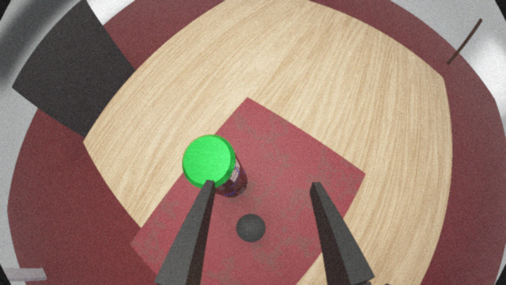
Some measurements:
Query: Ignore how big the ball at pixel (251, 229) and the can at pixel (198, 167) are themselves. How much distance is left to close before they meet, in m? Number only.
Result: 0.03
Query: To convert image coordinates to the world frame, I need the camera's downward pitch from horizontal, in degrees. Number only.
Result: 69
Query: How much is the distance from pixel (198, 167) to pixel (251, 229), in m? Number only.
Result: 0.12
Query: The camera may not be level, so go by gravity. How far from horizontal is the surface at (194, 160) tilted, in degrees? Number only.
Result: 0
